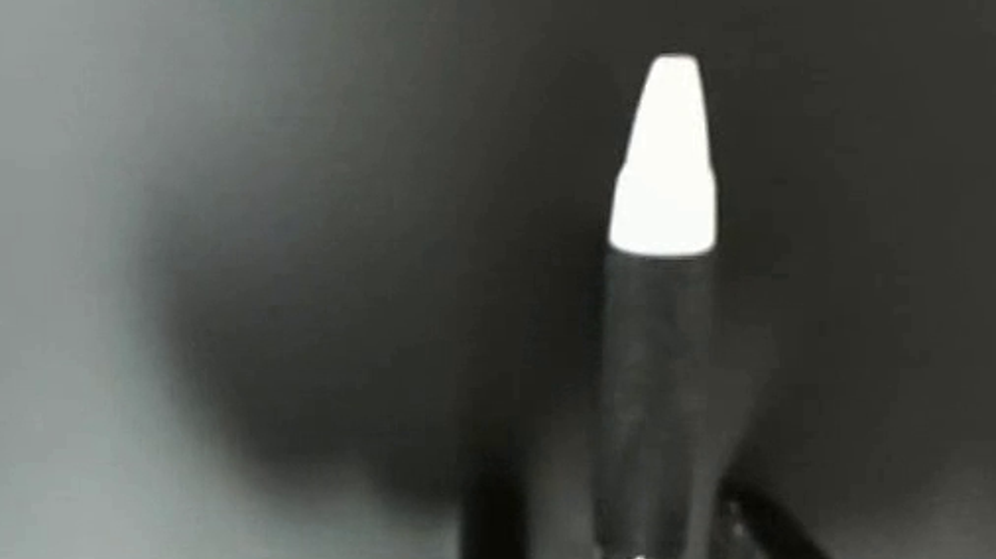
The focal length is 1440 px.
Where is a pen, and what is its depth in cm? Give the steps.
Pixel: (658, 396)
Edge pixels: (597, 438), (695, 444)
Size in pixels = √((695 − 597)² + (444 − 438)²) = 98 px
Physical size ≈ 1.1 cm
Distance = focal length × physical size ÷ size in pixels = 1440 × 1.1 ÷ 98 = 16.2 cm
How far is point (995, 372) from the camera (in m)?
0.170
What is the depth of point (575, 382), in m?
0.169
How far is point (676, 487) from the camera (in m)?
0.170
